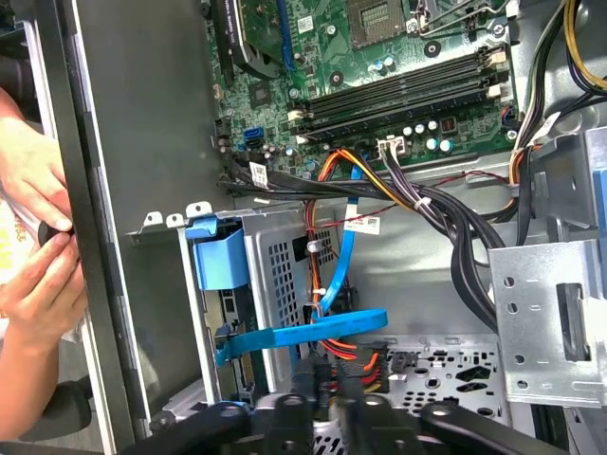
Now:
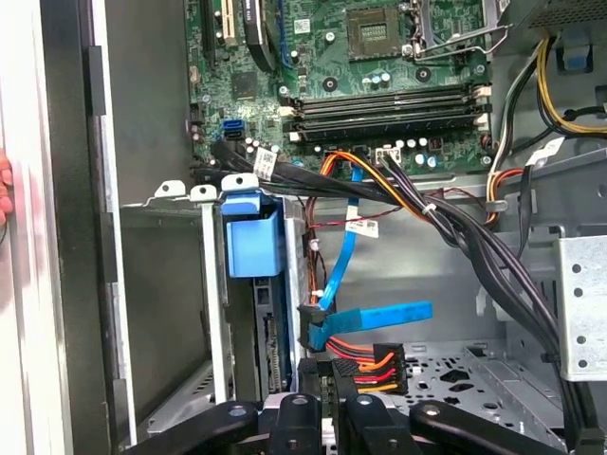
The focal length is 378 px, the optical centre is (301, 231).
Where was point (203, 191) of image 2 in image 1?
[174, 218]
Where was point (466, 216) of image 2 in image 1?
[461, 208]
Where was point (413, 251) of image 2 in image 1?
[439, 240]
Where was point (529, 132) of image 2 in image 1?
[573, 91]
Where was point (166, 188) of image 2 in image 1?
[150, 218]
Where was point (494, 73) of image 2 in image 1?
[522, 28]
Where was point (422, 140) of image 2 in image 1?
[431, 124]
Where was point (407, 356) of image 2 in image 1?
[434, 350]
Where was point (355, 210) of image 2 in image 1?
[354, 209]
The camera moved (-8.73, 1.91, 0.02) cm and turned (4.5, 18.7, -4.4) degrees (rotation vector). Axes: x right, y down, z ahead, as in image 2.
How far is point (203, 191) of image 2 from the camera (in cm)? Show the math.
In image 1: (174, 218)
Lens distortion: small
Without the rotation = (174, 218) rotated by (-4.5, -18.7, 4.4) degrees = (14, 231)
Disparity in x = 14 − 203 = -189 px
Pixels from centre = 14 − 301 = -287 px
Depth = (focal length × move right − pixels from centre × move ahead) / disparity = (378 × (-8.73) − (-287) × 0.02) / (-189) = (-3299.94 − (-5.74)) / (-189) = -3294.2 / (-189) = 17.4 cm
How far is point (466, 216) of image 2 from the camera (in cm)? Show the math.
In image 1: (461, 208)
Lens distortion: small
Without the rotation = (461, 208) rotated by (-4.5, -18.7, 4.4) degrees = (329, 245)
Disparity in x = 329 − 466 = -137 px
Pixels from centre = 329 − 301 = 28 px
Depth = (focal length × move right − pixels from centre × move ahead) / disparity = (378 × (-8.73) − 28 × 0.02) / (-137) = (-3299.94 − 0.56) / (-137) = -3300.5 / (-137) = 24.1 cm
